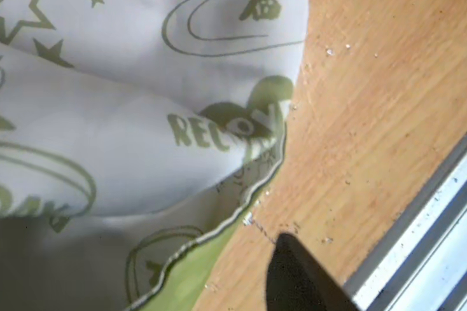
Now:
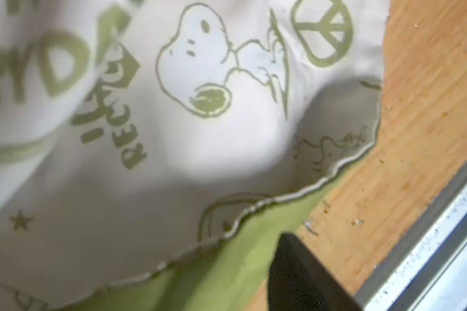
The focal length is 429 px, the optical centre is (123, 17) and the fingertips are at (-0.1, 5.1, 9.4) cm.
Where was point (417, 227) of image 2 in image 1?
[384, 242]
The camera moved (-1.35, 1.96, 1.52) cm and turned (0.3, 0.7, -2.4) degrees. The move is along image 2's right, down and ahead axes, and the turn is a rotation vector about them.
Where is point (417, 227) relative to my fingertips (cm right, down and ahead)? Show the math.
Same point in image 1: (384, 242)
Lens distortion: small
Corrected for the turn = (384, 242) rotated by (-0.3, -0.7, 2.4) degrees = (368, 254)
Disparity in x = 368 - 417 = -49 px
Pixels from centre = 368 - 123 = 245 px
Depth = (focal length * move right - pixels from centre * move ahead) / disparity = (429 * (-1.35) - 245 * 1.52) / (-49) = (-579.15 - 372.4) / (-49) = -951.55 / (-49) = 19.4 cm
Right of the camera ≈ 13.3 cm
Down from the camera ≈ 8.9 cm
Offset = (right, down, depth) - fingertips = (13.3, 8.9, 19.4) - (-0.1, 5.1, 9.4) = (13.4, 3.8, 10.0) cm
Would the fingertips close on that exact spot? no
